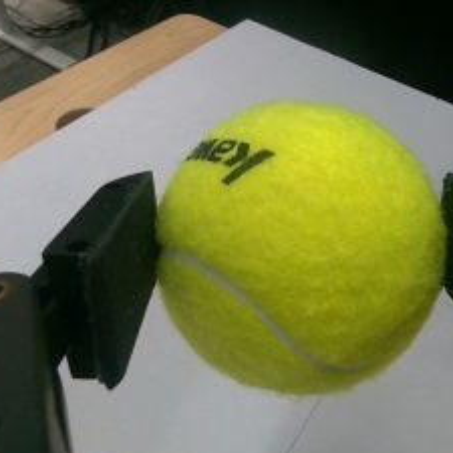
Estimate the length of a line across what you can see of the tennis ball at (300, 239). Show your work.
Physical span ≈ 5.4 cm
Endpoints: (300, 103), (300, 393)
Span in the image = 393 − 103 = 290 px
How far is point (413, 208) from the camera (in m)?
0.075
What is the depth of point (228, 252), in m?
0.069
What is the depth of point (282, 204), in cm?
6.7
